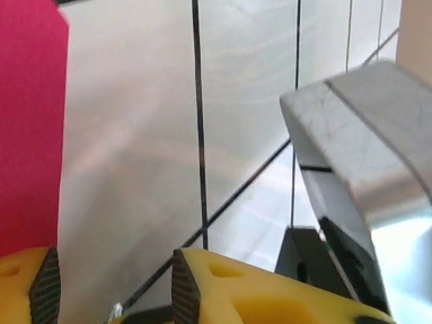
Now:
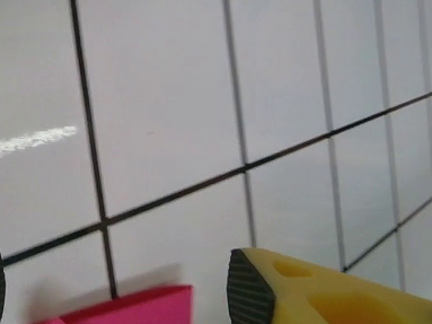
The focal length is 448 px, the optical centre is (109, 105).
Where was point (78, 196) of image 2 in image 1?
out of view
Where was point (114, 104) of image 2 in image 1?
out of view
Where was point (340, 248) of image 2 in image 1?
out of view
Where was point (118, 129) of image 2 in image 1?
out of view
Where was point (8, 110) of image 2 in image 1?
out of view
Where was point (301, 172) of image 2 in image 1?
out of view
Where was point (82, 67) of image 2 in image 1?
out of view
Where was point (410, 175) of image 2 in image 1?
out of view
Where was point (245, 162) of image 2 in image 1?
out of view
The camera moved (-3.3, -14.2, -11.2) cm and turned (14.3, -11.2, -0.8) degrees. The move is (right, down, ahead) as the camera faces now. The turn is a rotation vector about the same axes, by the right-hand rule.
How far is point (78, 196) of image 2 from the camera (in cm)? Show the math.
Match in image 1: out of view, so can't triangulate
Depth ≈ 18.1 cm
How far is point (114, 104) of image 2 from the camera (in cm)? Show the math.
Match in image 1: out of view, so can't triangulate
Depth ≈ 19.4 cm
